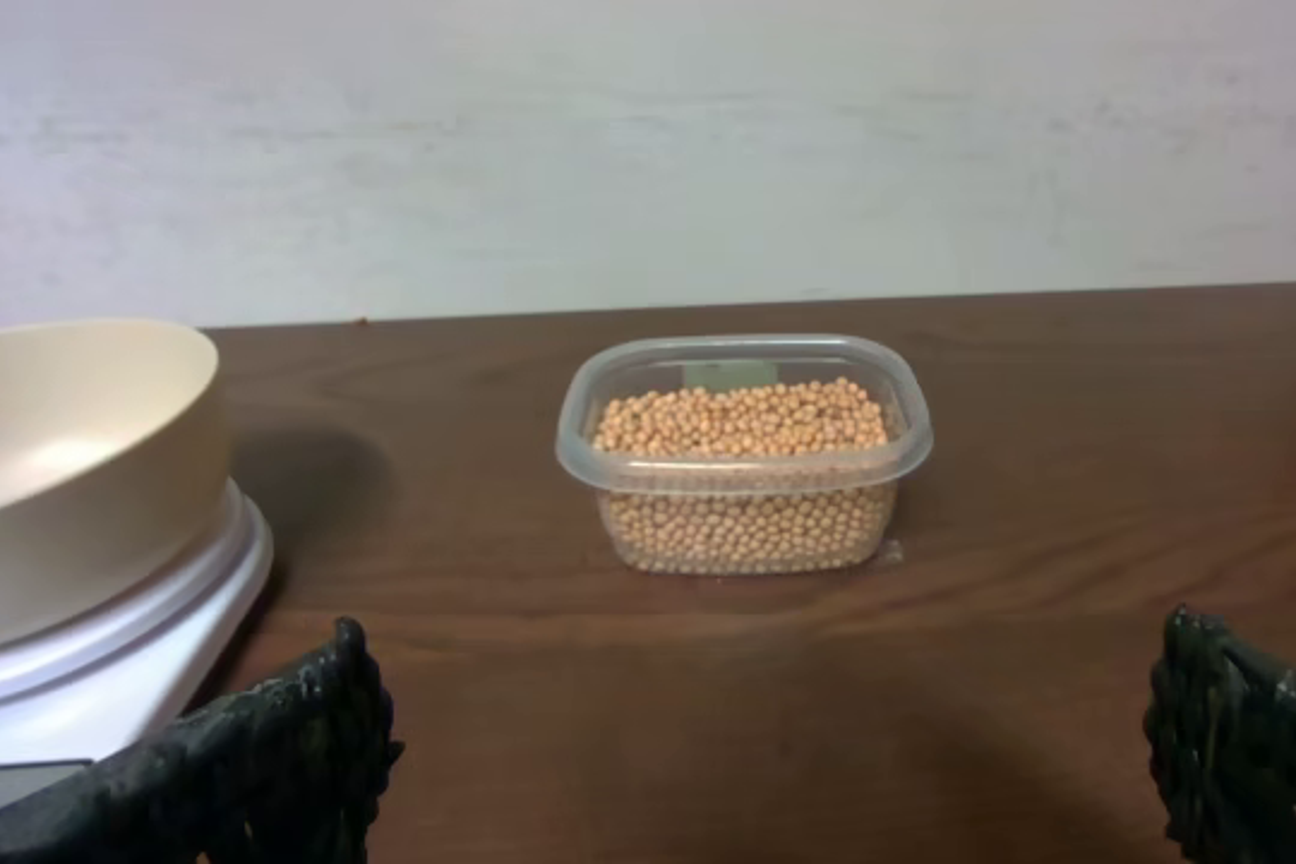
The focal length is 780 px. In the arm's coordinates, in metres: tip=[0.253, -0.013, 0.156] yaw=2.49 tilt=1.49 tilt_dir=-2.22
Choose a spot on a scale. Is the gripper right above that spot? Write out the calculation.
Scale: pixel (99, 680)
Where the gripper would land: below the image
Offset right in the image: about -0.240 m
Offset up in the image: about 0.129 m
Image right, in the arm's axes = (cos(yaw), sin(yaw)) = (cos(2.49), sin(2.49)) = (-0.795, 0.606)
Image up, in the arm's axes = (-sin(yaw), cos(yaw)) = (-0.606, -0.795)
Move = offset right * image right + offset up * image up = -0.240 * (-0.795, 0.606) + 0.129 * (-0.606, -0.795) = (0.113, -0.248) m
Target = tip + move = (0.253, -0.013) + (0.113, -0.248) = (0.366, -0.261) m
Length of the move = sqrt(0.113^2 + (-0.248)^2) = 0.273 m
Lined up (within 0.02 m)? 0.273 >= 0.02, so no
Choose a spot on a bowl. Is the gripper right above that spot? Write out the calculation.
Bowl: pixel (78, 476)
Where the gripper would land: below the image
Offset right in the image: about -0.219 m
Offset up in the image: about 0.139 m
Image right, in the arm's axes = (cos(yaw), sin(yaw)) = (cos(2.49), sin(2.49)) = (-0.795, 0.606)
Image up, in the arm's axes = (-sin(yaw), cos(yaw)) = (-0.606, -0.795)
Move = offset right * image right + offset up * image up = -0.219 * (-0.795, 0.606) + 0.139 * (-0.606, -0.795) = (0.090, -0.243) m
Target = tip + move = (0.253, -0.013) + (0.090, -0.243) = (0.343, -0.256) m
Length of the move = sqrt(0.090^2 + (-0.243)^2) = 0.259 m
Lined up (within 0.02 m)? 0.259 >= 0.02, so no
